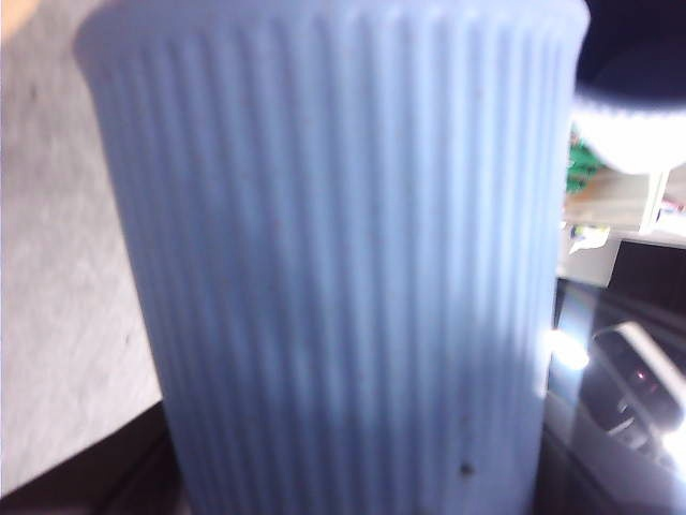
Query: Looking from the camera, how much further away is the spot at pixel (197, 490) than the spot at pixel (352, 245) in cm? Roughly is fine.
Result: about 2 cm
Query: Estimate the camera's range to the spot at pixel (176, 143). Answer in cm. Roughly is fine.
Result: about 6 cm
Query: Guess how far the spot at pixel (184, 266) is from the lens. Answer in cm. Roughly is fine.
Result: about 6 cm
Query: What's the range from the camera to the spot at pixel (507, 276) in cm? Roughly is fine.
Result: about 6 cm
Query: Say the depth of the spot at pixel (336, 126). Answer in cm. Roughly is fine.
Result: about 5 cm
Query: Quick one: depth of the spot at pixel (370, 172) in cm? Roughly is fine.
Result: about 5 cm
